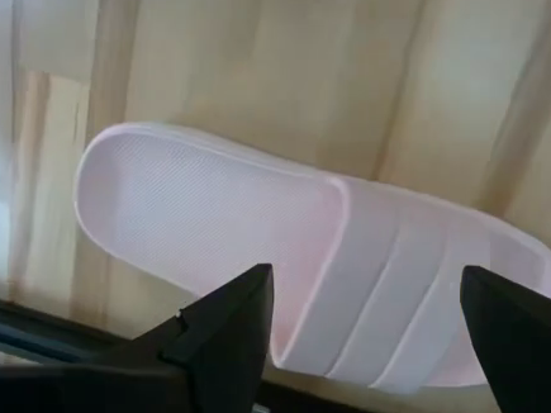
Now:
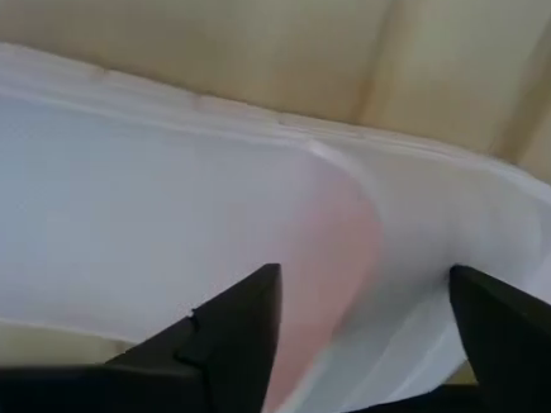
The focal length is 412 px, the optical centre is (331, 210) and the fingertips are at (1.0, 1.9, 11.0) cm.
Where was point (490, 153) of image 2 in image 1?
[474, 207]
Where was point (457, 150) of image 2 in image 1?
[441, 198]
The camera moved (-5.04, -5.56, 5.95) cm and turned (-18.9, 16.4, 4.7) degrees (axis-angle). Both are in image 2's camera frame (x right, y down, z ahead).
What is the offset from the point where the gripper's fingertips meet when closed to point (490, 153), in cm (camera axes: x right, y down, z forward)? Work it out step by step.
In image 1: (474, 207)
Lens distortion: small
With the camera's turn undone = (474, 207) rotated by (18.9, -16.4, -4.7) degrees = (348, 62)
Disparity in x = 348 - 490 = -142 px
Pixels from centre = 348 - 331 = 17 px
Depth = (focal length * move right - pixels from centre * move ahead) / disparity = (412 * (-5.04) - 17 * 5.95) / (-142) = (-2076.48 - 101.15) / (-142) = -2177.63 / (-142) = 15.3 cm
Right of the camera = (x - centre x) * depth / focal length = (490 - 331) * 15.3 / 412 = 5.9 cm
Down from the camera = (y - centre y) * depth / focal length = (153 - 210) * 15.3 / 412 = -2.1 cm
Offset = (right, down, depth) - fingertips = (5.9, -2.1, 15.3) - (1.0, 1.9, 11.0) = (4.9, -4.0, 4.3) cm
Between the fingers? no
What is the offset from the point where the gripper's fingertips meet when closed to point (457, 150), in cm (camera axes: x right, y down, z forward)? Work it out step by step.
In image 1: (441, 198)
Lens distortion: small
With the camera's turn undone = (441, 198) rotated by (18.9, -16.4, -4.7) degrees = (316, 53)
Disparity in x = 316 - 457 = -141 px
Pixels from centre = 316 - 331 = -15 px
Depth = (focal length * move right - pixels from centre * move ahead) / disparity = (412 * (-5.04) - (-15) * 5.95) / (-141) = (-2076.48 - (-89.25)) / (-141) = -1987.23 / (-141) = 14.1 cm
Right of the camera = (x - centre x) * depth / focal length = (457 - 331) * 14.1 / 412 = 4.3 cm
Down from the camera = (y - centre y) * depth / focal length = (150 - 210) * 14.1 / 412 = -2.1 cm
Offset = (right, down, depth) - fingertips = (4.3, -2.1, 14.1) - (1.0, 1.9, 11.0) = (3.3, -4.0, 3.1) cm
Between the fingers? no
